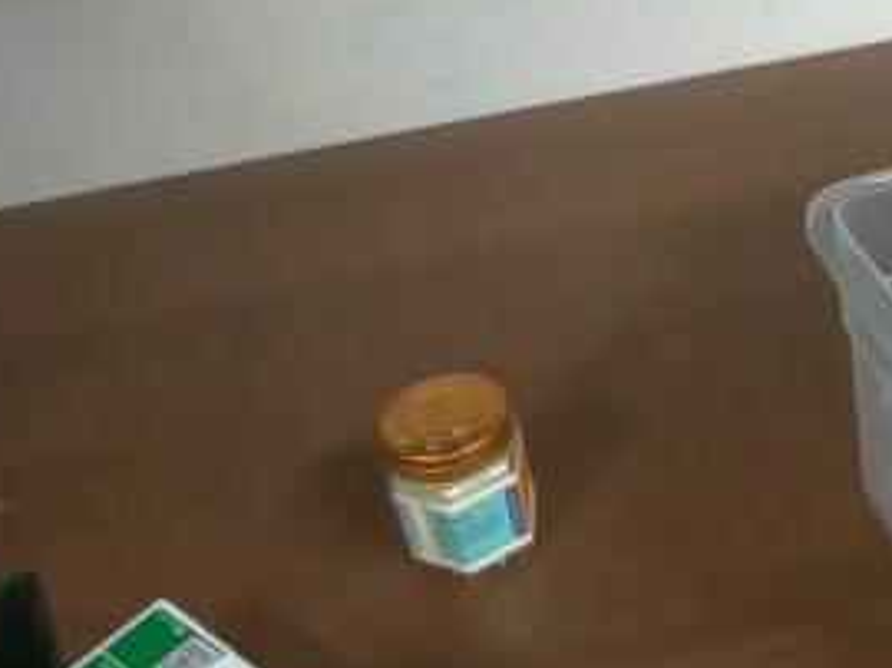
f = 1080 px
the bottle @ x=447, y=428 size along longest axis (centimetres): 6.0
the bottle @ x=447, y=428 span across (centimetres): 4.0
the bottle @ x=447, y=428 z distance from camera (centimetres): 31.6
